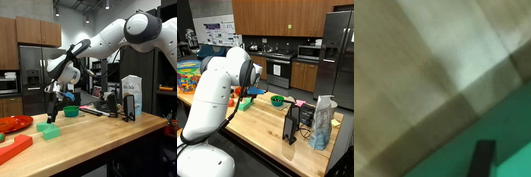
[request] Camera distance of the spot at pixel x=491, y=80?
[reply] Around 18.1 centimeters
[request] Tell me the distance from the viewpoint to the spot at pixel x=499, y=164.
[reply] Around 15.3 centimeters
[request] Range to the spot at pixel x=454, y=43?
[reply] Around 17.1 centimeters
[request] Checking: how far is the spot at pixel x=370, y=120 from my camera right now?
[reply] Around 18.2 centimeters
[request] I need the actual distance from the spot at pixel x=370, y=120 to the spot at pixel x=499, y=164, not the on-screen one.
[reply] Around 6.1 centimeters
